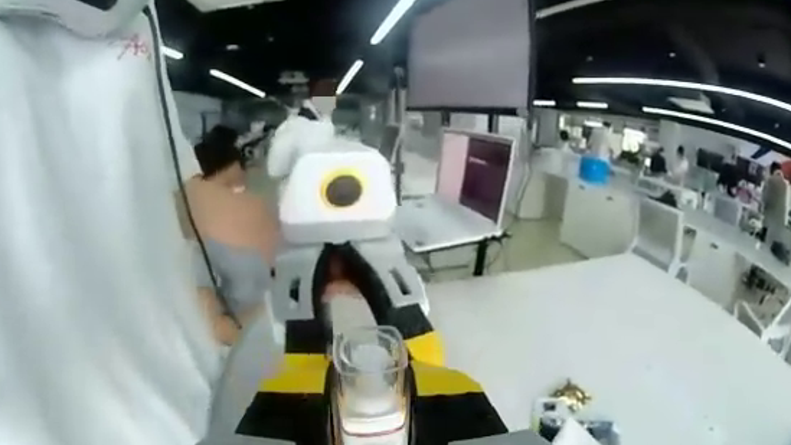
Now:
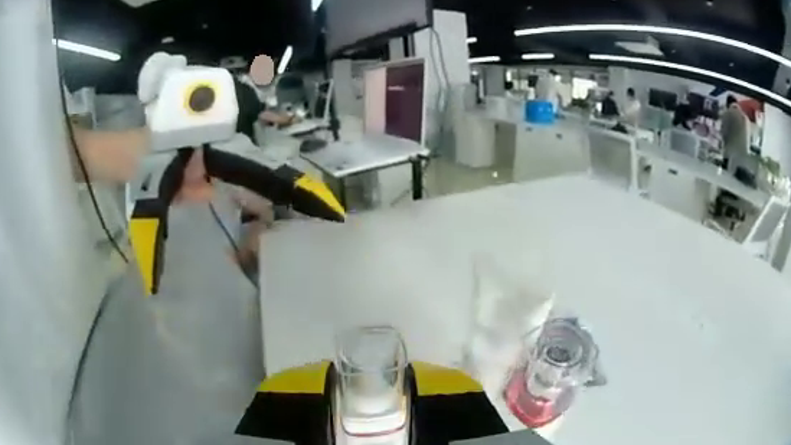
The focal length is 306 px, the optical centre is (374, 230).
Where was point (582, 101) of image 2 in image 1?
[632, 155]
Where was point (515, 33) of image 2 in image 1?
[573, 81]
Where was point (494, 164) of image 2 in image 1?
[543, 217]
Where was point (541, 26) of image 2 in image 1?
[598, 76]
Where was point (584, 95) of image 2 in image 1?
[634, 149]
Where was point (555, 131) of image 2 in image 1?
[606, 193]
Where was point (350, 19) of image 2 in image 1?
[440, 84]
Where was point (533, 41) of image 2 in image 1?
[590, 90]
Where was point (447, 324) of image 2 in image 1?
[507, 420]
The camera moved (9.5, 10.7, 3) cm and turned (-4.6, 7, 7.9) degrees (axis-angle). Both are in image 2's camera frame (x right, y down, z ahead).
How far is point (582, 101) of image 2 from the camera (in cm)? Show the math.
Same point in image 1: (632, 155)
Lens distortion: too large to triangulate
Estimated depth ≈ 350.1 cm
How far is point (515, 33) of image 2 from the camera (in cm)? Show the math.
Same point in image 1: (573, 81)
Lens distortion: too large to triangulate
Estimated depth ≈ 387.6 cm
